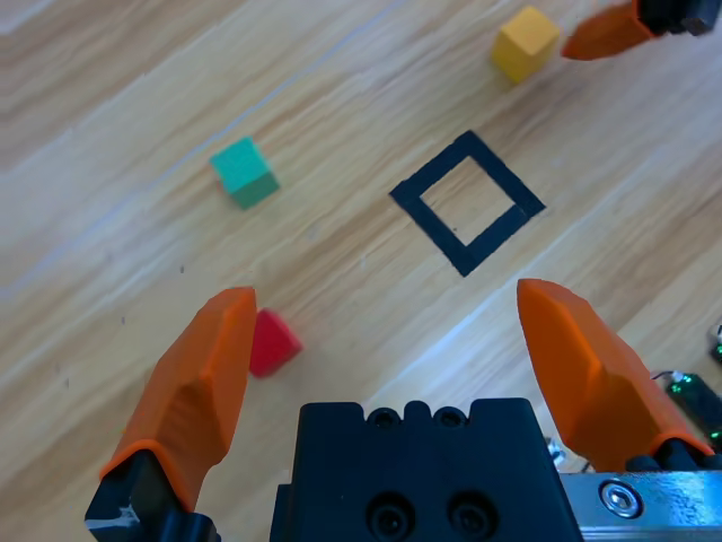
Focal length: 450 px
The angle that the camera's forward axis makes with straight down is 13°.
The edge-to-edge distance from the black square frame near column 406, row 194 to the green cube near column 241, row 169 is 10 cm.
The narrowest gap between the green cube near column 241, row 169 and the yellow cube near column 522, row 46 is 24 cm.
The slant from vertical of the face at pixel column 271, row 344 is 88°.
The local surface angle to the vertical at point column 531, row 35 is 89°.
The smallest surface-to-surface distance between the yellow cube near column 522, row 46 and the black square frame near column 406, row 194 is 6 cm.
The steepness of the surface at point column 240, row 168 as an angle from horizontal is 0°.
